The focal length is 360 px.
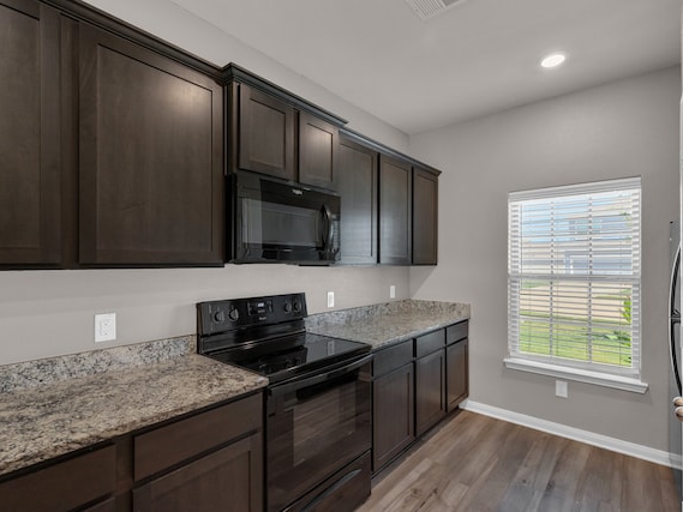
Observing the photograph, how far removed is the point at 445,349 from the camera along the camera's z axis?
3.08 metres

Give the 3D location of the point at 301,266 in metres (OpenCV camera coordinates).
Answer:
(-0.29, 0.08, 2.67)

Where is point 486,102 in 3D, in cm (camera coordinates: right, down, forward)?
(124, -132, 309)

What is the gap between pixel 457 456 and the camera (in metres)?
2.68

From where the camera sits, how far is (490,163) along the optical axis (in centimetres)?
334

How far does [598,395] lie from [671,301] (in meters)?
1.01

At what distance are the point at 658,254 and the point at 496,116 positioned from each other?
5.54 ft

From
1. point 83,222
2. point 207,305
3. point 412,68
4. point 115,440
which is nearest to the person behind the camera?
point 115,440

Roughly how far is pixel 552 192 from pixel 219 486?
3.11 meters

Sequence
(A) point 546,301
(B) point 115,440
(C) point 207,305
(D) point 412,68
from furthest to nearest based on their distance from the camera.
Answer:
(A) point 546,301 > (D) point 412,68 > (C) point 207,305 > (B) point 115,440

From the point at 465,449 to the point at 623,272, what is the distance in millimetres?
1801

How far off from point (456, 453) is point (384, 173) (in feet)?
7.35

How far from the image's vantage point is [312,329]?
8.80ft

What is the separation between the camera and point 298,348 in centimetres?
213

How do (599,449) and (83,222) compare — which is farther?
(599,449)

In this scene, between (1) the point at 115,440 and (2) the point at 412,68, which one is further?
(2) the point at 412,68

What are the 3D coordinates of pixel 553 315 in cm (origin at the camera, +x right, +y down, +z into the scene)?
(180, 51, 304)

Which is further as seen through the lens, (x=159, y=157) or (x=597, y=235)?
(x=597, y=235)

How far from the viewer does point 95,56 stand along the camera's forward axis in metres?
1.39

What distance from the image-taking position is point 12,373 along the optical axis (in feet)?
4.65

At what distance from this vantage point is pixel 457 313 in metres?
3.48

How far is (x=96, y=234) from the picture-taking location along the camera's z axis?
54.7 inches

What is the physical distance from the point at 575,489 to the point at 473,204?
2302mm
